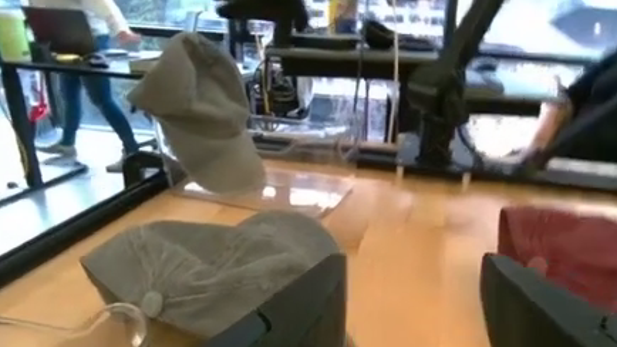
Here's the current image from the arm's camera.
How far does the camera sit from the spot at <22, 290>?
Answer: 0.428 meters
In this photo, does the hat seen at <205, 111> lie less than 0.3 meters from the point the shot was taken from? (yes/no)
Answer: No
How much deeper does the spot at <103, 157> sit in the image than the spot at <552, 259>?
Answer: 3.083 meters
